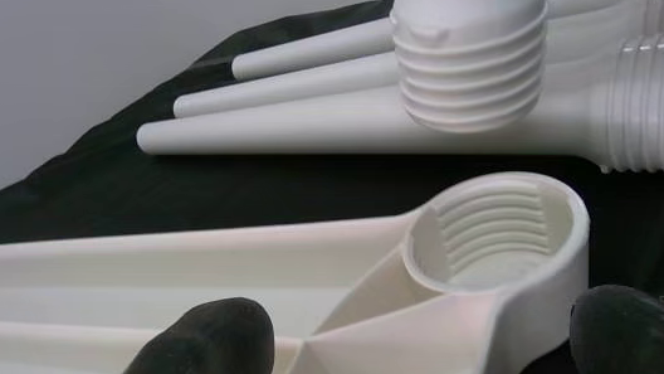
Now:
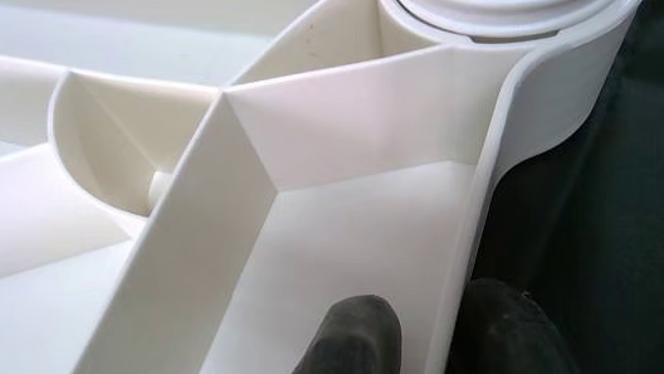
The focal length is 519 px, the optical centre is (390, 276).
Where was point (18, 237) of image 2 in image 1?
out of view
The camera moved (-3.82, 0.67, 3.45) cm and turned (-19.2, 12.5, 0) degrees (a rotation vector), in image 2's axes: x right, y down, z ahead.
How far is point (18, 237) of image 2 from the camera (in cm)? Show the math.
Match in image 1: out of view, so can't triangulate
Depth by eye ≈ 14.5 cm
